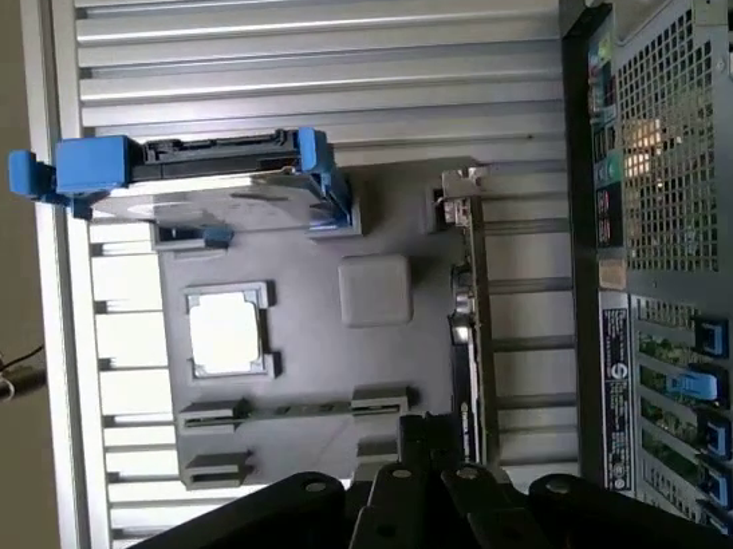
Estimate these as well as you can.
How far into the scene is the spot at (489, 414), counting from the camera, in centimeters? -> roughly 33.7 centimeters
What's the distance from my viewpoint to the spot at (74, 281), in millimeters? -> roughly 370 millimeters
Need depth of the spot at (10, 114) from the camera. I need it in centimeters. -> roughly 100.1 centimeters
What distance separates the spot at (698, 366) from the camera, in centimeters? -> roughly 21.7 centimeters
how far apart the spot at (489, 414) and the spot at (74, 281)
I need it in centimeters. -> roughly 29.7 centimeters
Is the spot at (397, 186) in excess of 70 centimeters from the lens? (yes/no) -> no
